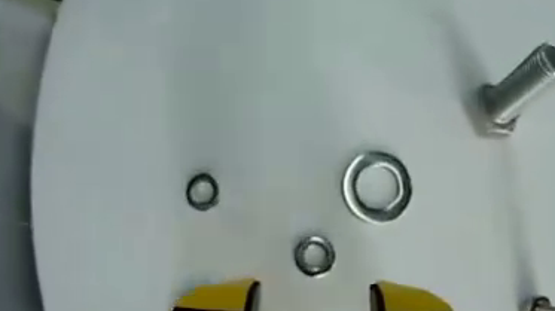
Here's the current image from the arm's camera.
If a horizontal line swept up the image from its bottom edge, which would it touch first, the small washer at pixel (x=313, y=255) or the large washer at pixel (x=380, y=188)?
Answer:
The small washer
If y coordinates were measured upward from the bottom edge of the photo, which of the large upright bolt at pixel (x=521, y=87) or the small washer at pixel (x=313, y=255) would have the larger y?
Answer:
The large upright bolt
Moving the large upright bolt at pixel (x=521, y=87) away from the photo's centre by pulling: which side is the puller on, right or left?
Answer:
Right
For a viewer looking at a mirror reflection of this photo, which item sits on the right-hand side, the large upright bolt at pixel (x=521, y=87) or the large washer at pixel (x=380, y=188)?
Answer:
The large washer
Scanning this image left to right, as in English, would you reach the large washer at pixel (x=380, y=188) after or before the centre?
Answer:
After
